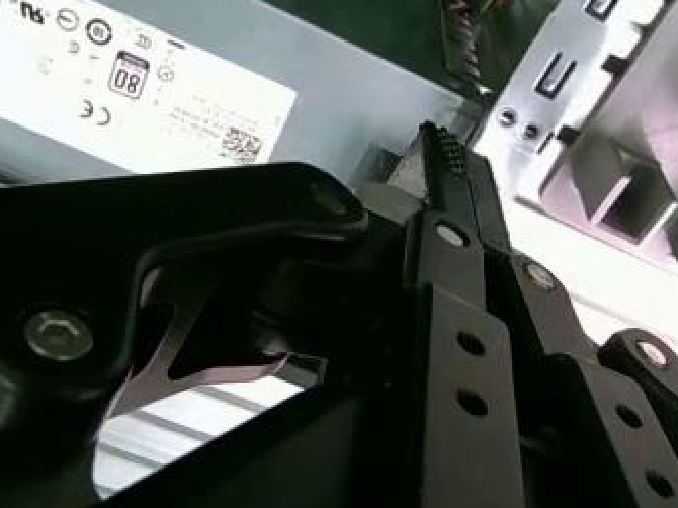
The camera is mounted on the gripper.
**From this vantage point, how far off is the surface at 426,136? Reply in plain English.**
Roughly 16.2 cm from the viewpoint.

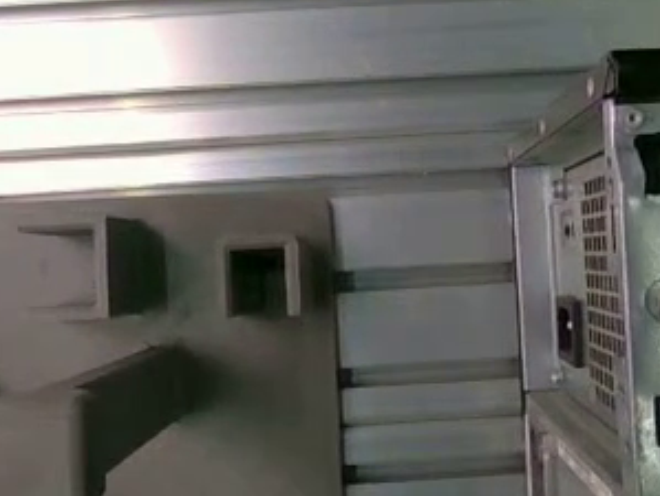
**From this vantage point, how far off is the surface at 36,98? Reply in plain English.**
Roughly 37.7 cm from the viewpoint.

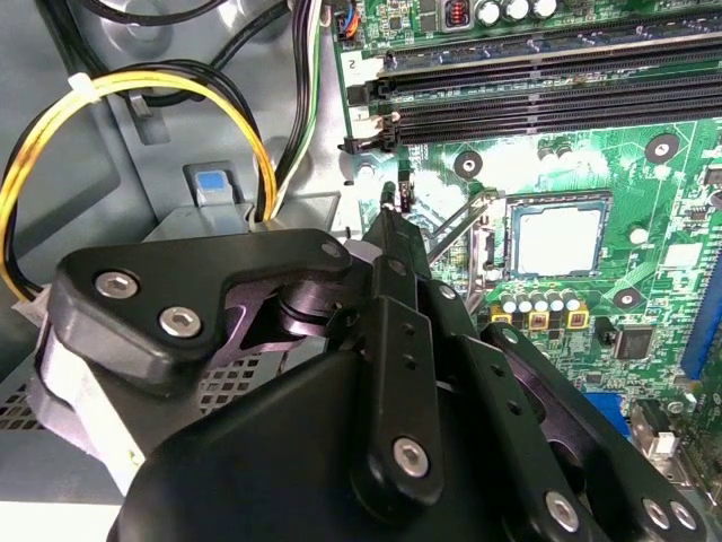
**From this vantage point, how far off is the surface at 581,384? Reply in plain English.**
Roughly 25.1 cm from the viewpoint.

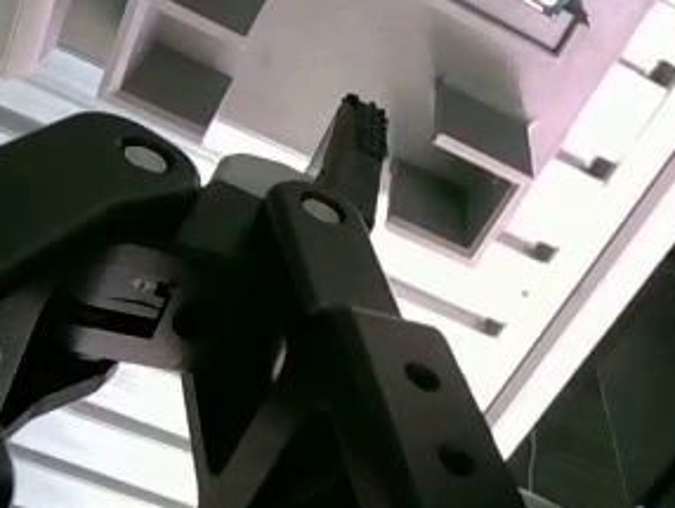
**From this vantage point, how far off is the surface at 95,483? Reply in plain English.**
Roughly 44.0 cm from the viewpoint.

